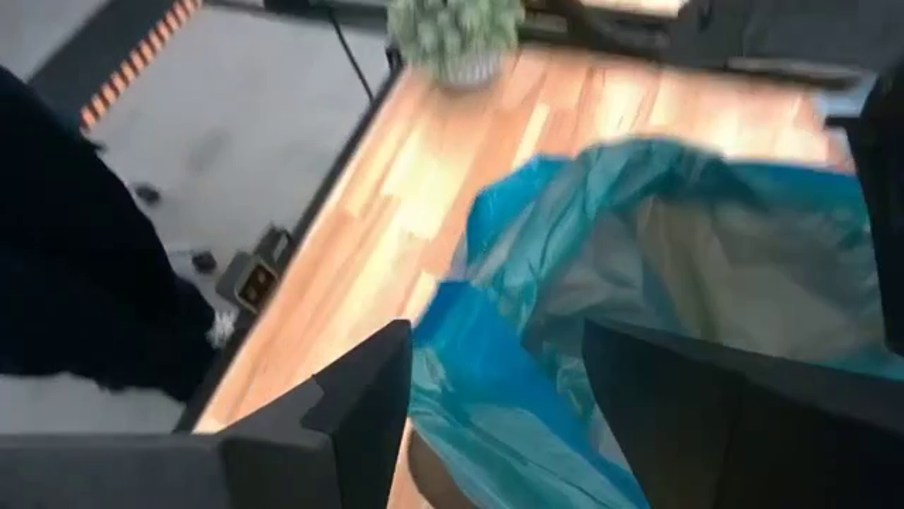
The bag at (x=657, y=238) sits 0.151 meters from the gripper's fingertips.
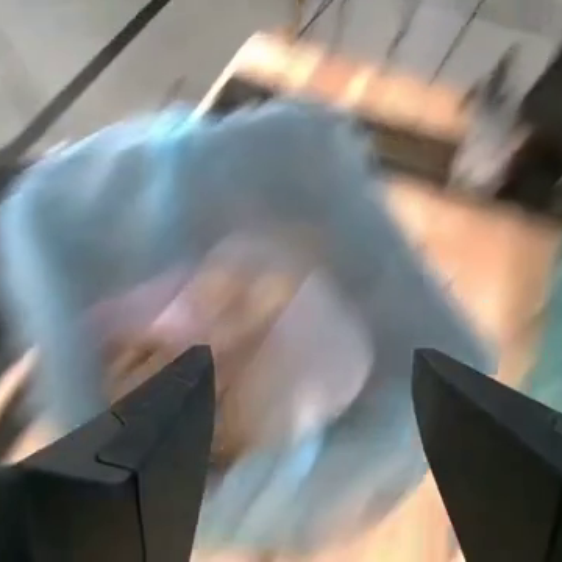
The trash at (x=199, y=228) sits 0.219 meters from the gripper's fingertips.
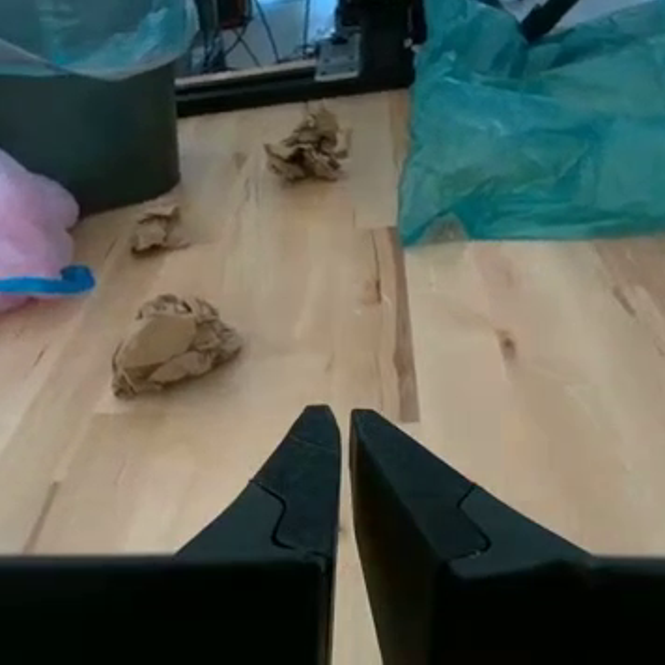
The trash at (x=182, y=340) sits 0.220 meters from the gripper's fingertips.
